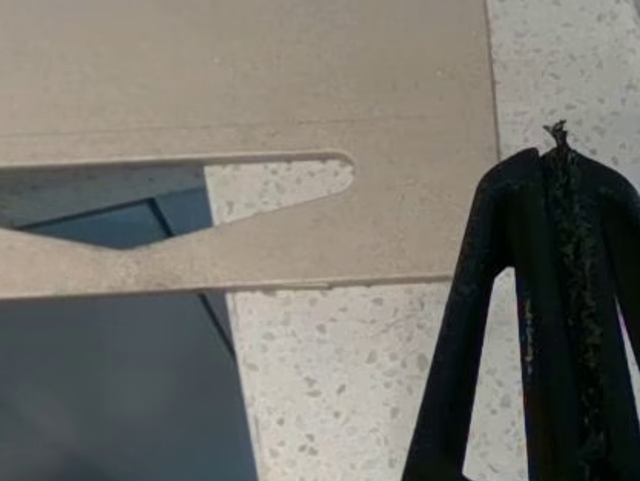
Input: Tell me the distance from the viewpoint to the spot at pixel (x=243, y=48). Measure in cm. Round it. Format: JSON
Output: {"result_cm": 38}
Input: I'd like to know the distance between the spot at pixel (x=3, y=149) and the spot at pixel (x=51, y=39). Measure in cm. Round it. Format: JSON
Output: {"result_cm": 5}
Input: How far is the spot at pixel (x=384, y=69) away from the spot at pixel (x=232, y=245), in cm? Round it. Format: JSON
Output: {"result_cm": 9}
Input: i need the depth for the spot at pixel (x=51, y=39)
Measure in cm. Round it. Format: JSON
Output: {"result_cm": 39}
